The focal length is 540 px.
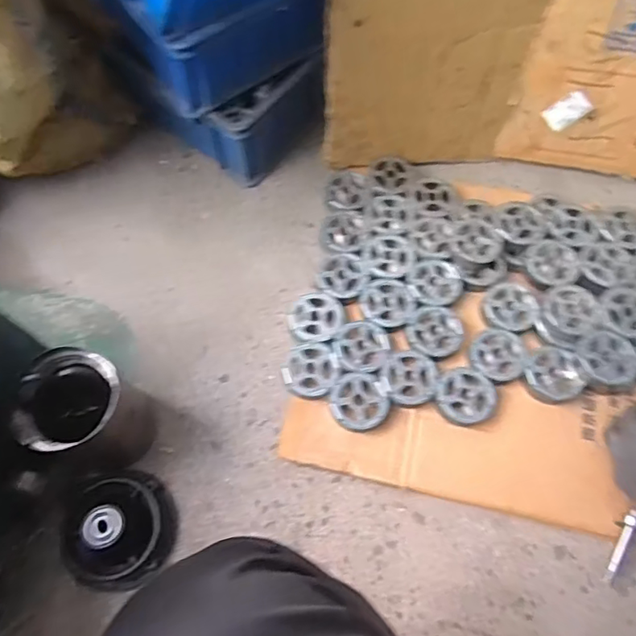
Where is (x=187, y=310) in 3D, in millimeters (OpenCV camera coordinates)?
(-204, -12, 841)

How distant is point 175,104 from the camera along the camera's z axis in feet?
2.591

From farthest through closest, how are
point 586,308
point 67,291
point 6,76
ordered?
point 67,291
point 586,308
point 6,76

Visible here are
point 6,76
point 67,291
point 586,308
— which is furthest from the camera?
point 67,291

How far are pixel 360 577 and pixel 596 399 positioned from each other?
41.2cm

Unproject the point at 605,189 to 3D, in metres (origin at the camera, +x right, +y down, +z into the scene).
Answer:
(0.491, -0.220, 0.925)

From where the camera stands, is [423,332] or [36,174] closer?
[423,332]

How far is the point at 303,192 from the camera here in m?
0.940

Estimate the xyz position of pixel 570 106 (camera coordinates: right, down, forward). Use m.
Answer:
(0.406, -0.340, 0.868)

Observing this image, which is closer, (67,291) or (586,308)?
(586,308)

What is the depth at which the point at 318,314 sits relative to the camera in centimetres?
78.9

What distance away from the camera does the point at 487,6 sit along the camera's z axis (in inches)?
30.43

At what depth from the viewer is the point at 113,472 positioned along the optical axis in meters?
0.738

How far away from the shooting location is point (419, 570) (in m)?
0.695

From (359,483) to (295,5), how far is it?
2.155ft

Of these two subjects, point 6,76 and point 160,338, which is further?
point 160,338

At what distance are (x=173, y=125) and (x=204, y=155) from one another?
7.8cm

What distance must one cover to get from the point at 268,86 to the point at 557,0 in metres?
0.435

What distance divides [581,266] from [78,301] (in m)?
0.771

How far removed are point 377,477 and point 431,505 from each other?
0.263 feet

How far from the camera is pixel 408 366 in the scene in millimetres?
761

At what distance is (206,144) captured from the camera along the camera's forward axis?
895 millimetres

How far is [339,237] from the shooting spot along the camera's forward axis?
85.4 centimetres
